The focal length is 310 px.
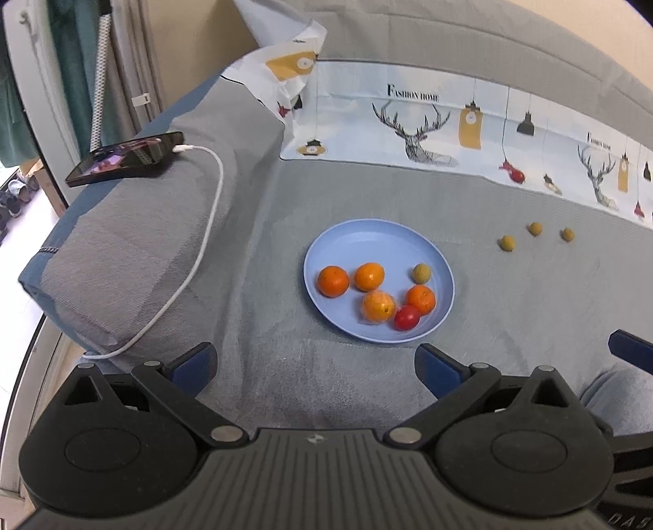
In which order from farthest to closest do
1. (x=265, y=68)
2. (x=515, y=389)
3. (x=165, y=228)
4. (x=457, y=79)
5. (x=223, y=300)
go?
(x=457, y=79) > (x=265, y=68) > (x=223, y=300) > (x=165, y=228) > (x=515, y=389)

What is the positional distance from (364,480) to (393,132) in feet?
2.318

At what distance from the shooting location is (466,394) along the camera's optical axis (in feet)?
0.242

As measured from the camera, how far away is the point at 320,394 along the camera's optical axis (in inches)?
11.53

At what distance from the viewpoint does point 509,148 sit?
60.6 centimetres

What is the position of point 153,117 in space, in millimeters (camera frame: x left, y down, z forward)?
(454, -425, 661)

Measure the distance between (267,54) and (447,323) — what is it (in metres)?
0.568

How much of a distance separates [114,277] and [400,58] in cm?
66.9

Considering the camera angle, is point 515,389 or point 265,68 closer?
point 515,389

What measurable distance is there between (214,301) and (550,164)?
0.840 meters

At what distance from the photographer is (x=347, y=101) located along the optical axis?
0.607 m

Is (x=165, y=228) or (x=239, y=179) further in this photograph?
(x=239, y=179)

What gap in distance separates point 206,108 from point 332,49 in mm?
352

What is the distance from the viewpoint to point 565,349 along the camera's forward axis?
31.5 cm

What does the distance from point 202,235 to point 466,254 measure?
36.7cm

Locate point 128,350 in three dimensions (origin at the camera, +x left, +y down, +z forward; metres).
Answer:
(0.149, 0.061, 0.197)

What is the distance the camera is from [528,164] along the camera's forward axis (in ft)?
1.957

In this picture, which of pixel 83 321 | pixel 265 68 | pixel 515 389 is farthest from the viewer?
pixel 265 68

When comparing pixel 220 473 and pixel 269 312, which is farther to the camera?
pixel 269 312

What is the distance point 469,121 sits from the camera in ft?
1.947

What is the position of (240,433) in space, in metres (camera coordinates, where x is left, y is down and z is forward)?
(0.018, 0.037, 0.062)

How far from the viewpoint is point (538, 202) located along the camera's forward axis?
52.1 centimetres

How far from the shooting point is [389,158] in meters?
0.580
